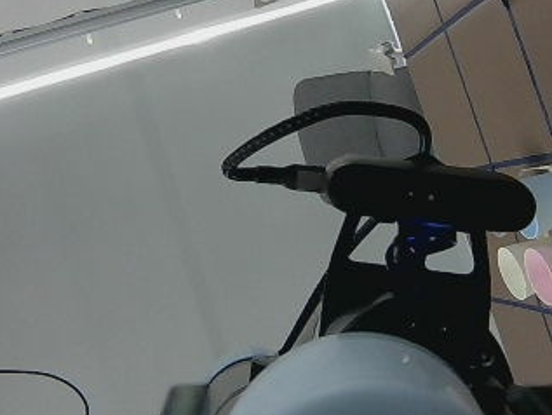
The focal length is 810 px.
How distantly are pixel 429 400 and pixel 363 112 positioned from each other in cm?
32.7

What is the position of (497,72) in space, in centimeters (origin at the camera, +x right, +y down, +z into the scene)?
(32.1, -19.5, 115.3)

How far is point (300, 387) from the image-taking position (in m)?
0.161

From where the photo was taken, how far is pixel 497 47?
112.4 cm

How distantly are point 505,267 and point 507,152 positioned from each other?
0.567 ft

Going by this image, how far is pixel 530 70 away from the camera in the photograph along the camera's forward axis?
1.051 meters

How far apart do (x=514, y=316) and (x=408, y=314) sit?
1165 mm

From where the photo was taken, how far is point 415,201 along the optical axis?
1.089 feet

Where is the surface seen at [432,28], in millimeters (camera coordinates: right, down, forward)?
(264, -300, 1335)

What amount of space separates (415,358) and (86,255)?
249.8 centimetres

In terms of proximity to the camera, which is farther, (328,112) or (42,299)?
(42,299)

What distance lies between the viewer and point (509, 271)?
1.180m

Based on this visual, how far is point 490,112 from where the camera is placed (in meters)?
1.219

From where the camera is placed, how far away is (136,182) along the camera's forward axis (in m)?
2.605

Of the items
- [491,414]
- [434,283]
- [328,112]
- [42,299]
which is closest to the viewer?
[491,414]

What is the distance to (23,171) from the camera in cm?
257.0

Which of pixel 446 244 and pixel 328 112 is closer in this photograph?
pixel 446 244

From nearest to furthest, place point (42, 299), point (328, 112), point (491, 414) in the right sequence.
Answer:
point (491, 414) → point (328, 112) → point (42, 299)

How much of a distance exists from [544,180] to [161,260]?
5.784 ft

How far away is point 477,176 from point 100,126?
2.365 metres

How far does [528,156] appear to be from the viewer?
1.142m

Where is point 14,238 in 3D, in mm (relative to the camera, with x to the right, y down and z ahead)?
(-810, 92, 2567)
